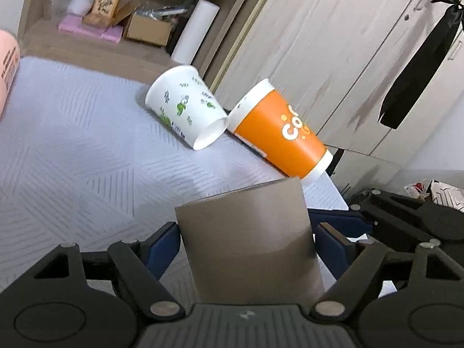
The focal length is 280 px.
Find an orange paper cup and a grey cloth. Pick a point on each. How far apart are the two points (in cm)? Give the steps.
Orange paper cup: pixel (261, 120), depth ~ 33.7 cm
Grey cloth: pixel (77, 164), depth ~ 20.9 cm
Offset in the image plane ~ 17.1 cm
Depth offset = 33.7 - 20.9 = 12.8 cm
Total distance = sqrt(offset in the image plane**2 + depth offset**2) = sqrt(17.1**2 + 12.8**2) = 21.4 cm
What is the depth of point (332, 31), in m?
0.633
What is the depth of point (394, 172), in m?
1.324
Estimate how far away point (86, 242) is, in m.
0.166
